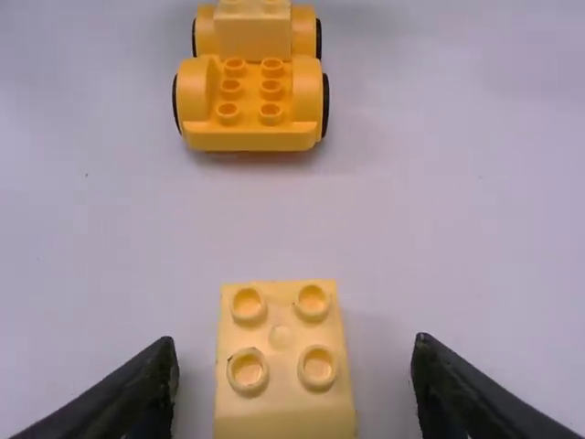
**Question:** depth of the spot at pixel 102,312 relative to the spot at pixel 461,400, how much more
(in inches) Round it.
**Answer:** 2

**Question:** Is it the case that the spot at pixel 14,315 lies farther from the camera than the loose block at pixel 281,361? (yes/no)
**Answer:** yes

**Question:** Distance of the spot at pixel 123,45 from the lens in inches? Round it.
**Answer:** 8

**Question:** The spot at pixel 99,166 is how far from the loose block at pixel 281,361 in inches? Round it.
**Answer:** 5

